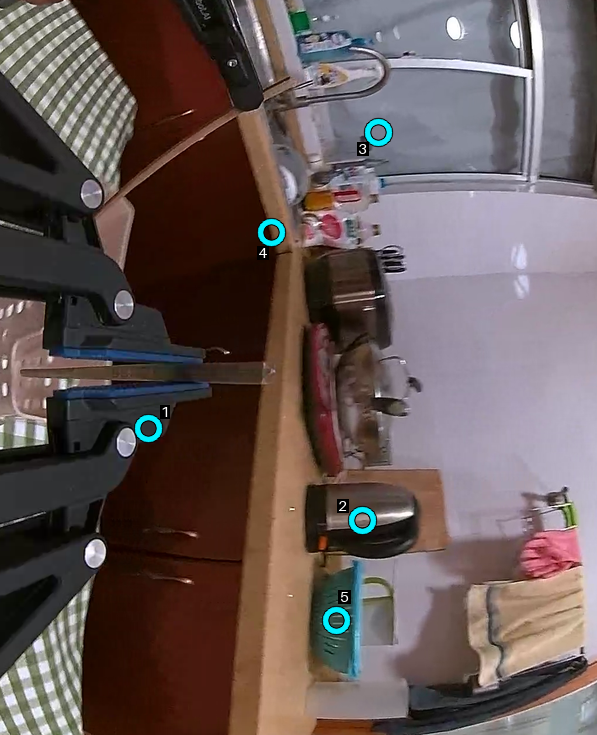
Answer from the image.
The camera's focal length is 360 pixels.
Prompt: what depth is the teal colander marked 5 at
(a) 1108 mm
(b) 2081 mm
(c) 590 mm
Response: (c)

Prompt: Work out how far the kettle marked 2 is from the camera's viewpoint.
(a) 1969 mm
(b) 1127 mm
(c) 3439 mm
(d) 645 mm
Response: (d)

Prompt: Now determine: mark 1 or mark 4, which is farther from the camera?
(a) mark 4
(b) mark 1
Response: (a)

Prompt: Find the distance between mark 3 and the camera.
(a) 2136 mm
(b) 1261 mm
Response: (b)

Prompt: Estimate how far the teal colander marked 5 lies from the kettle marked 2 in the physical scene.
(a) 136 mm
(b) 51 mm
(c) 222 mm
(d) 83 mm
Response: (c)

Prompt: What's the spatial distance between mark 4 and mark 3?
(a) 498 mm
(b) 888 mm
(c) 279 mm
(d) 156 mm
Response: (b)

